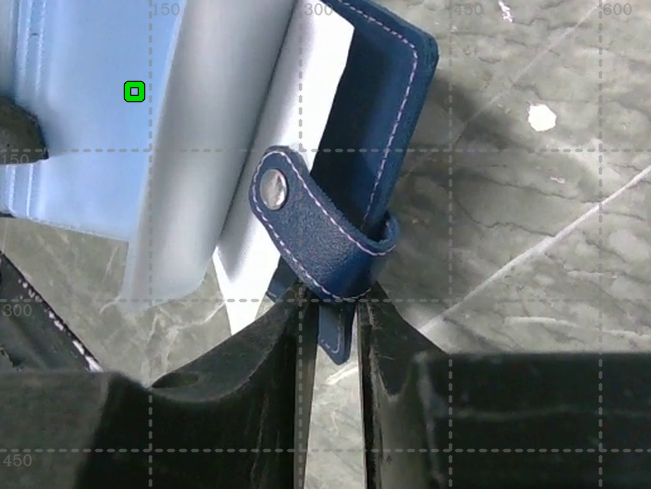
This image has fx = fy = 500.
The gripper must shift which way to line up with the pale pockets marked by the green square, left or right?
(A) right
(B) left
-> (B) left
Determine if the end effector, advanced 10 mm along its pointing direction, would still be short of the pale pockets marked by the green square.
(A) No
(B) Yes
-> (B) Yes
